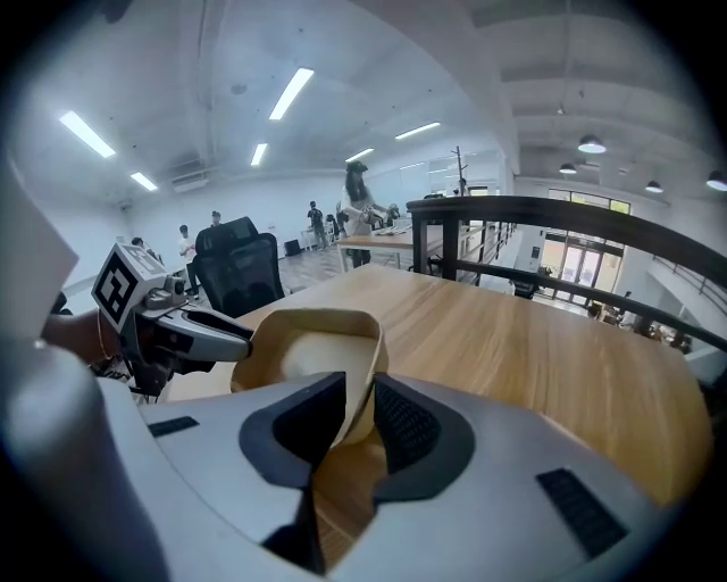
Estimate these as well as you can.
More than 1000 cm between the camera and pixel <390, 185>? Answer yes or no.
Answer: No
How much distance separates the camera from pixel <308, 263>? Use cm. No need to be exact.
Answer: 433 cm
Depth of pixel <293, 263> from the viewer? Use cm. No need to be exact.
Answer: 459 cm
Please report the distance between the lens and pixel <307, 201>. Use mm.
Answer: 4934 mm
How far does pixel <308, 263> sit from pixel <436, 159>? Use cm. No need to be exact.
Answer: 454 cm
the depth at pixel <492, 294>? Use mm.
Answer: 408 mm
